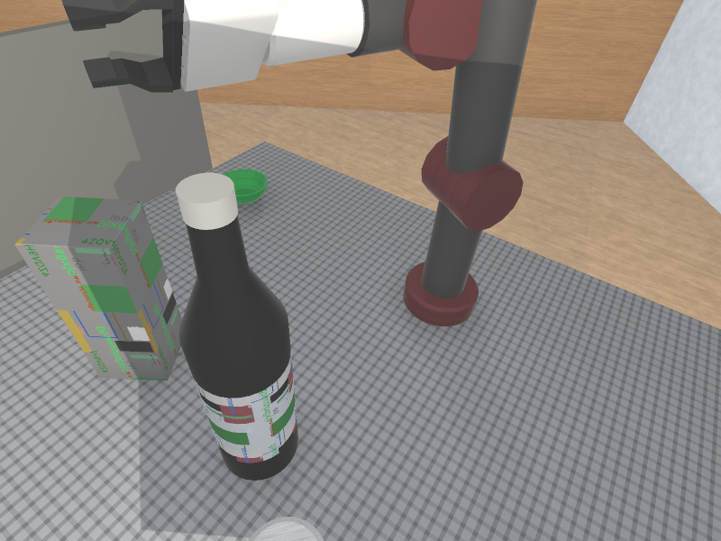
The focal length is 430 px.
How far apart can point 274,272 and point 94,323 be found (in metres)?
0.247

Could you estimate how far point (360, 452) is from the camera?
438 millimetres

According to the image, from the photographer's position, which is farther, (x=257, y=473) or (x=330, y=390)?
(x=330, y=390)

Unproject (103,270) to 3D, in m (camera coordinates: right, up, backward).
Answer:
(-0.217, 0.000, -0.365)

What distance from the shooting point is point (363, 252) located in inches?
25.97

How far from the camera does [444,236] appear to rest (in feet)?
1.611

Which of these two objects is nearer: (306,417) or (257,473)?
(257,473)

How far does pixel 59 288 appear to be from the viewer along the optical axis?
15.00 inches

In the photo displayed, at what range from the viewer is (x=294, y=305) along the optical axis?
22.63 inches

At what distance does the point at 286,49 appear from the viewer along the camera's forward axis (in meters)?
0.287

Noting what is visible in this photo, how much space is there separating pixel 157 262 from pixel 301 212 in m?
0.318

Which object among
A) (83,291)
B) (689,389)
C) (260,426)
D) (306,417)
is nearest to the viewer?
(260,426)

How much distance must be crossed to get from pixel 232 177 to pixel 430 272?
409mm

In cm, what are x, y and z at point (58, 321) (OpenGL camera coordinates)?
(-37.2, -6.3, -53.2)

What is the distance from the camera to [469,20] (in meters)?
0.329

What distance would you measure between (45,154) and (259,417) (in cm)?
69.1

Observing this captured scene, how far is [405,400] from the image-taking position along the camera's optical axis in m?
0.482
